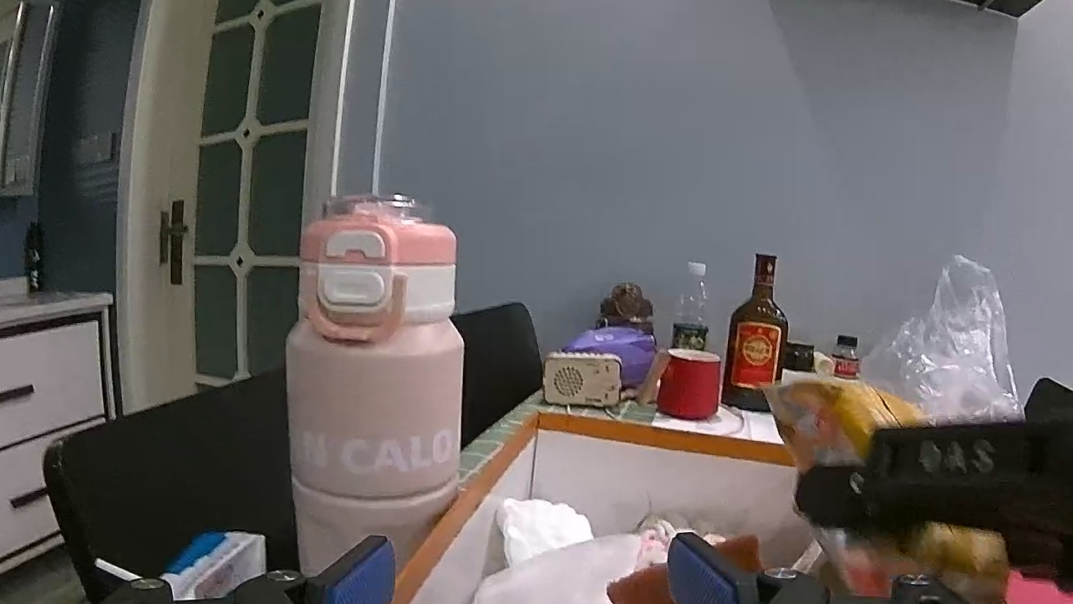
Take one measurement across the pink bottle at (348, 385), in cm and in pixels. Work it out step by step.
Actual span ≈ 7.4 cm
Opposite edges: (286, 385), (462, 385)
Span in the image = 462 - 286 = 176 px
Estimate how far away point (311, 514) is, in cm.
25.0
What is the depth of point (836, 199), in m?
0.992
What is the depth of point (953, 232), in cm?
93.7
